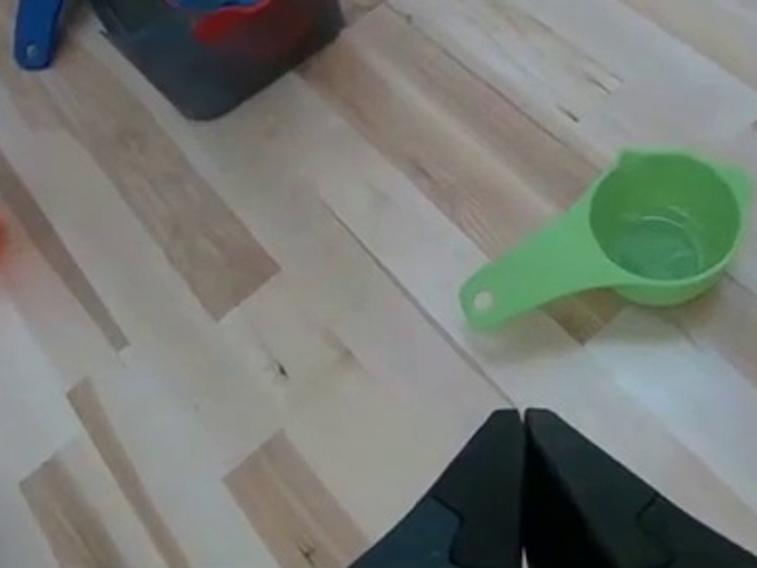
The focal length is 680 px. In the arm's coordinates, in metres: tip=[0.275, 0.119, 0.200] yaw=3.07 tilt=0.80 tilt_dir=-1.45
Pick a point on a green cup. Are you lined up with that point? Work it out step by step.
Green cup: pixel (660, 227)
Going straight down, the gripper lands at: (577, 555)
Gap right in the picture ≈ 0.052 m
Gap up in the picture ≈ 0.156 m
Picture right, in the arm's axes = (cos(yaw), sin(yaw)) = (cos(3.07), sin(3.07)) = (-0.997, 0.072)
Picture up, in the arm's axes = (-sin(yaw), cos(yaw)) = (-0.072, -0.997)
Move = gap right * picture right + gap up * picture up = 0.052 * (-0.997, 0.072) + 0.156 * (-0.072, -0.997) = (-0.063, -0.152) m
New position = tip + move = (0.275, 0.119) + (-0.063, -0.152) = (0.212, -0.033) m
Distance to move = sqrt((-0.063)^2 + (-0.152)^2) = 0.165 m
Lined up (within 0.02 m)? 0.165 >= 0.02, so no
